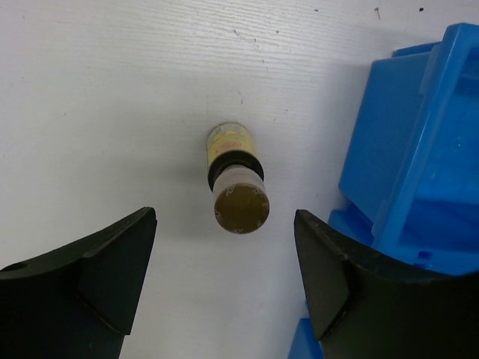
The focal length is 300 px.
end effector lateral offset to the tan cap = 9 mm to the right
